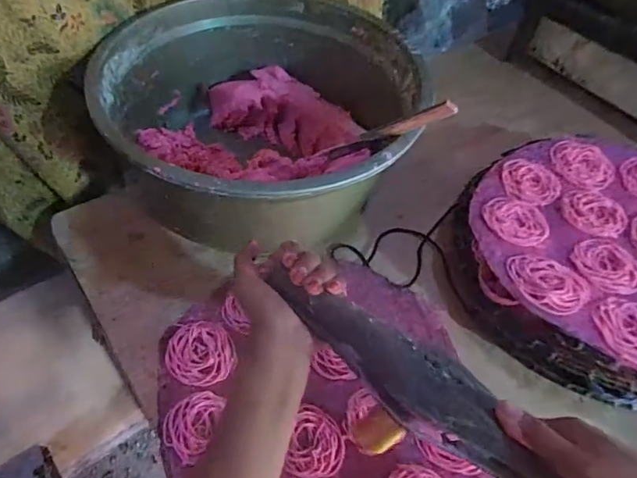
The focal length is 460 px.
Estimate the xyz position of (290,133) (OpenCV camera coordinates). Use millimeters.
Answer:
(-49, -168, 753)

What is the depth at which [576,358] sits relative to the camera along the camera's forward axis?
0.523 m

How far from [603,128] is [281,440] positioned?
795 millimetres

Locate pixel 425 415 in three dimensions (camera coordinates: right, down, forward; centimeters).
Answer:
(7.6, 13.0, 35.1)

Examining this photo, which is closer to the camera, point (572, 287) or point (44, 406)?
point (572, 287)

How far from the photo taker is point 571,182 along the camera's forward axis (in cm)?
65.7

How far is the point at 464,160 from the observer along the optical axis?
754 mm

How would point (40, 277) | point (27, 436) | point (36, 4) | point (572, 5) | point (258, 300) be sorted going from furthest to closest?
1. point (27, 436)
2. point (572, 5)
3. point (40, 277)
4. point (36, 4)
5. point (258, 300)

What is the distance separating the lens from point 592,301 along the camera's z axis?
0.538 meters

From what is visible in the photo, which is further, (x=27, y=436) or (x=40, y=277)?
(x=27, y=436)

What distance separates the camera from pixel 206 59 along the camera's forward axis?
29.13 inches

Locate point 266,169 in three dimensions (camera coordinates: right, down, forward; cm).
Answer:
(-6.9, -8.7, 58.2)

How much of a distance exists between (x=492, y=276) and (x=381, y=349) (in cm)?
24.5

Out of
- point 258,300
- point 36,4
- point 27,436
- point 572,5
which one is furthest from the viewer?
point 27,436

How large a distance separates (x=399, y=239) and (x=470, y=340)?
16.1 centimetres

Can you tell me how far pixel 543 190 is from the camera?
0.644 m

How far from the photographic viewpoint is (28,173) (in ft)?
1.941

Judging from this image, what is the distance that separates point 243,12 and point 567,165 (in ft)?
1.625

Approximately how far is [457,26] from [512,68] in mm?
143

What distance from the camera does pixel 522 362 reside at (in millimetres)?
574

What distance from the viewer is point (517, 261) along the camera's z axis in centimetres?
56.1

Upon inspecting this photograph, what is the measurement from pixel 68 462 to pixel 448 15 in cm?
145.2

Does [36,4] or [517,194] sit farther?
[517,194]
